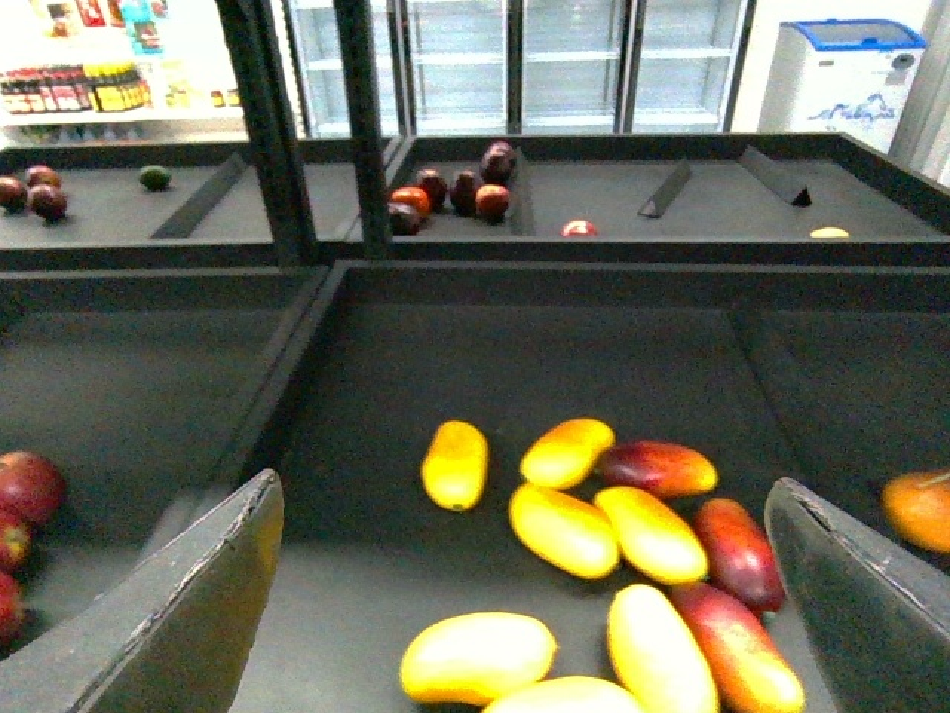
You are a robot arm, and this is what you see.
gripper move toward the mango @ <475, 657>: left: 0.008m / down: 0.340m / forward: 0.195m
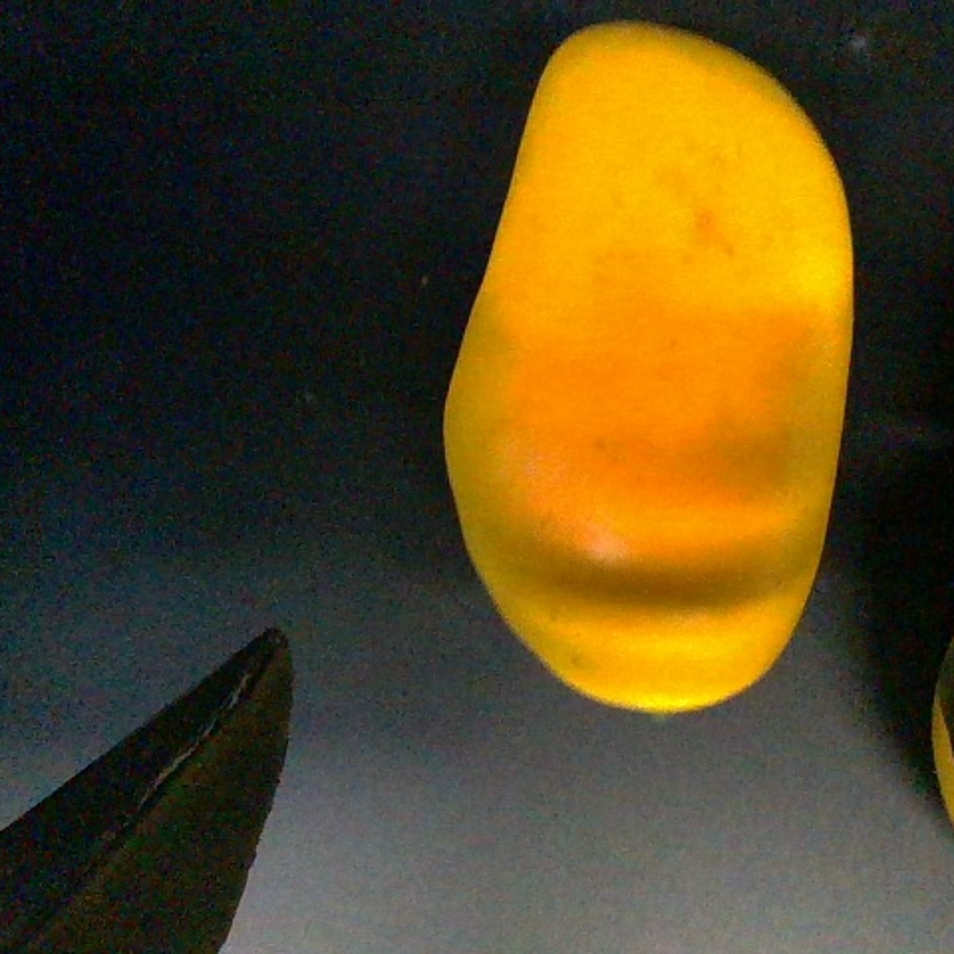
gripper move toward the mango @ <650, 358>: right: 0.006m / up: 0.030m / forward: 0.029m
